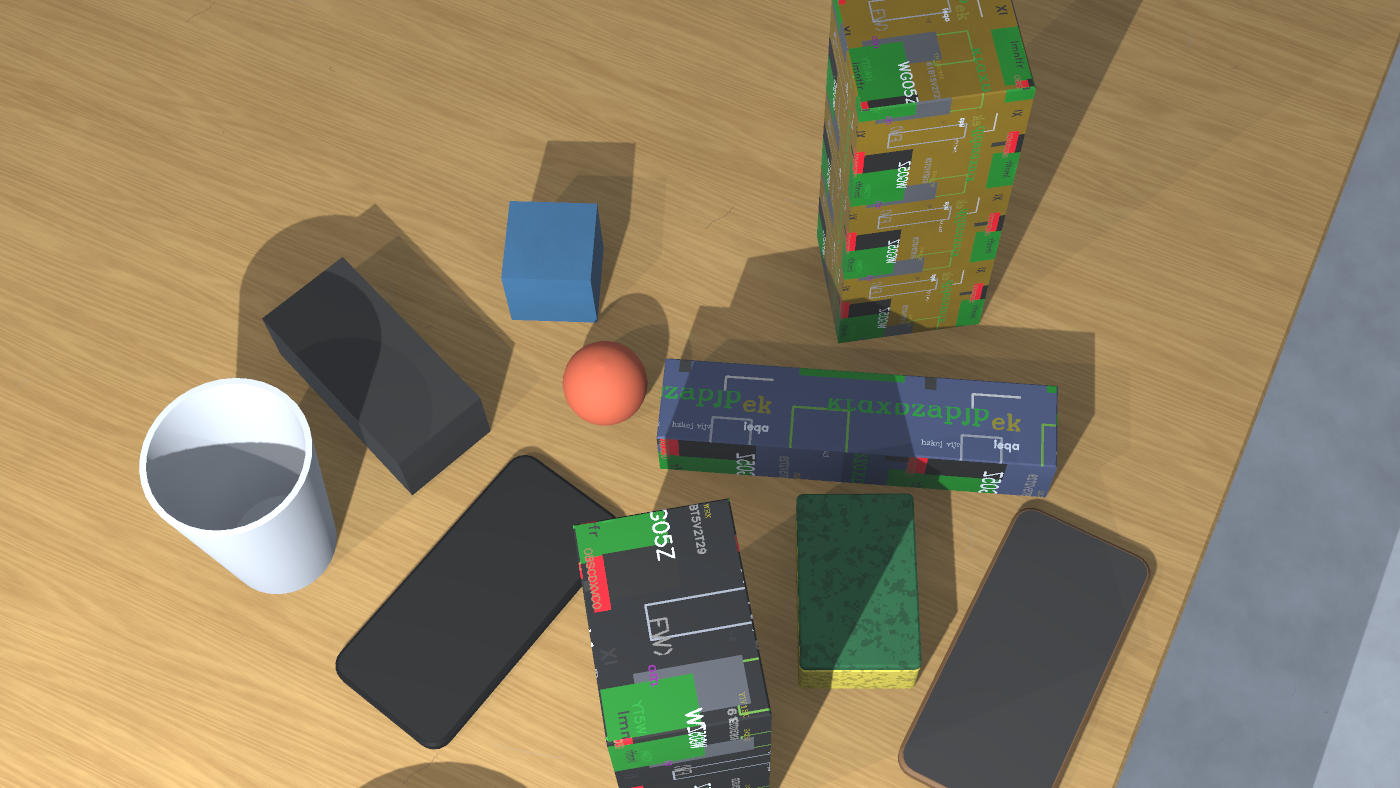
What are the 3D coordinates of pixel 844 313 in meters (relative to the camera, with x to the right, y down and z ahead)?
(0.073, -0.041, 0.920)

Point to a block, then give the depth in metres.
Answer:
[378, 375], 0.905 metres

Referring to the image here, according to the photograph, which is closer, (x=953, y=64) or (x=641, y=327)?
(x=953, y=64)

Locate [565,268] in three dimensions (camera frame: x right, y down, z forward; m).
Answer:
(-0.068, -0.064, 0.922)

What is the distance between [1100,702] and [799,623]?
150 mm

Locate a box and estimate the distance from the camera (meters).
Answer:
[675,649], 0.715 meters

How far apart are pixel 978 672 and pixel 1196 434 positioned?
0.174 m

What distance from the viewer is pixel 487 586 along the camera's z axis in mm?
889

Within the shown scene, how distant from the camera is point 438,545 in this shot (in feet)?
2.950

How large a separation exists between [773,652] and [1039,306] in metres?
0.236

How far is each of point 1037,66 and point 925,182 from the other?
0.241m

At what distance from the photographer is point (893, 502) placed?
0.872 meters

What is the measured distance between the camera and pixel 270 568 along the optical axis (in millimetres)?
855

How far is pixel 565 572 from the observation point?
891 millimetres

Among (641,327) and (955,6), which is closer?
(955,6)

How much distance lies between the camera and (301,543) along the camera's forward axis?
849 millimetres

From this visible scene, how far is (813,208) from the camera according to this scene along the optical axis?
98.6 cm

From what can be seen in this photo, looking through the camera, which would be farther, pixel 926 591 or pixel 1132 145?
pixel 1132 145

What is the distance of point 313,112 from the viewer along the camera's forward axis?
1022 mm
